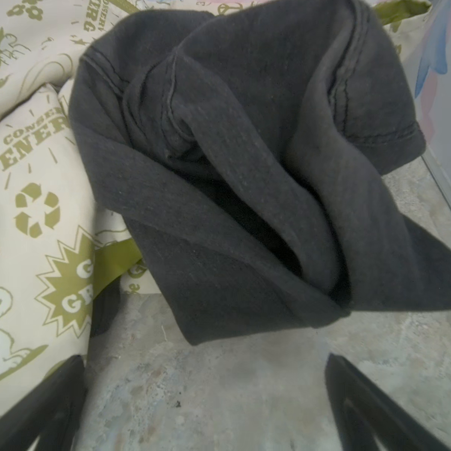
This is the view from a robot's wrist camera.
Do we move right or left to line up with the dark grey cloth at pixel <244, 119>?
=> right
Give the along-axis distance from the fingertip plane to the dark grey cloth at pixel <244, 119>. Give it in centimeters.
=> 5.4
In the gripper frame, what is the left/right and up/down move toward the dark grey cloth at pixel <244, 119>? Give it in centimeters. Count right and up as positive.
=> (1.8, 7.7)
